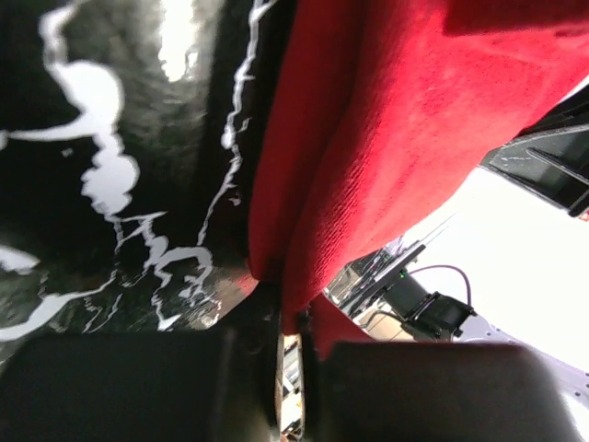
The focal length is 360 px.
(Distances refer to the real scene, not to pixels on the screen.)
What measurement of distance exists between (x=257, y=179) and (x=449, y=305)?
0.568 metres

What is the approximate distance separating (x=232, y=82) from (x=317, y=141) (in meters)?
0.024

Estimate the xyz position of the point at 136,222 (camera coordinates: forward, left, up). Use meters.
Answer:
(0.071, 0.031, 0.000)

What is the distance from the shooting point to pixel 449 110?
0.388 ft

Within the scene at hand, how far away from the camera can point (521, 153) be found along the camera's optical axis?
0.767 feet

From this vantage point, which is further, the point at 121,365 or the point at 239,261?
the point at 239,261

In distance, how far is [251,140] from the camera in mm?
77

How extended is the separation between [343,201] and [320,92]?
0.087 ft

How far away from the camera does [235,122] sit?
0.227 feet

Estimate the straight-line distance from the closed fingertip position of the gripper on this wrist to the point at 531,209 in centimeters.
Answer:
74.4

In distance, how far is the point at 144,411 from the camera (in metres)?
0.030

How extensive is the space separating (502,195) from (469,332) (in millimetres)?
351

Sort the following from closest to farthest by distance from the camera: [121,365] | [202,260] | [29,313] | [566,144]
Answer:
[121,365] → [29,313] → [202,260] → [566,144]

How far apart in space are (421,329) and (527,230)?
1.188ft

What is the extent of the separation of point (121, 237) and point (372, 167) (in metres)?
0.057

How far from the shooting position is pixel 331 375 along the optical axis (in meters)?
0.040

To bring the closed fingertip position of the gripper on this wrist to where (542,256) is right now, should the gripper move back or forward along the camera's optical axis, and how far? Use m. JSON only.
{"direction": "forward", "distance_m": 0.580}

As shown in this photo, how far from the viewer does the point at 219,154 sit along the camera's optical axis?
73 mm

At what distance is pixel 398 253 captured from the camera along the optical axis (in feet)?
1.677

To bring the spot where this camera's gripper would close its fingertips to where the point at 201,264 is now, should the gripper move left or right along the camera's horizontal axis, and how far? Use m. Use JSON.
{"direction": "left", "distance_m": 0.025}

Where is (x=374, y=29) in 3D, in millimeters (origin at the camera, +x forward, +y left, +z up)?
(64, -14, 35)

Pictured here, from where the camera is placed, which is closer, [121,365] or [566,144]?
[121,365]

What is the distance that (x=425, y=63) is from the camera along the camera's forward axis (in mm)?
82

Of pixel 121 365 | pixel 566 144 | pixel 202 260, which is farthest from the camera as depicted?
pixel 566 144

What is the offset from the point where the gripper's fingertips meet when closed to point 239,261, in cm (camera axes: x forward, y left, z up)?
(-2.8, 1.7, 0.7)

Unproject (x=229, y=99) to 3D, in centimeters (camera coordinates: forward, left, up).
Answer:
(6.4, 1.2, 2.2)

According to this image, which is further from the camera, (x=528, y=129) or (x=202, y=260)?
(x=528, y=129)
